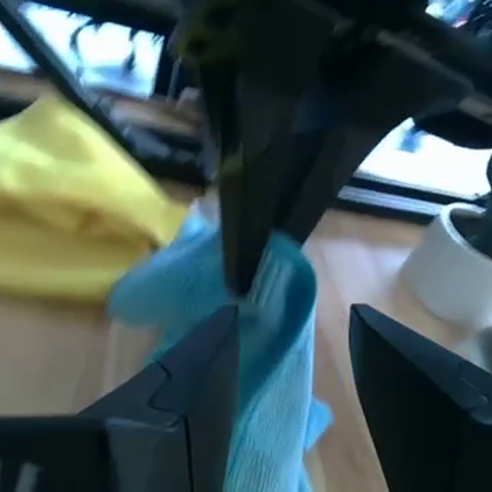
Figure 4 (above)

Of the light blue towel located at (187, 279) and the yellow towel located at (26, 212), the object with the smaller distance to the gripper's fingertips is the light blue towel.
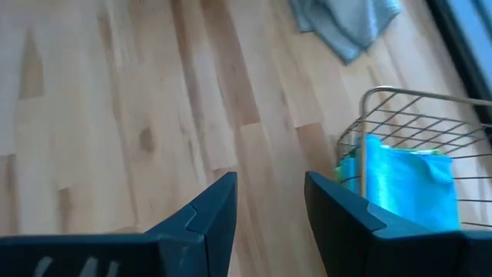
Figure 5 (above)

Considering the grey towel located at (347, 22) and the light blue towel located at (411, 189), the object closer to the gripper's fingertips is the light blue towel.
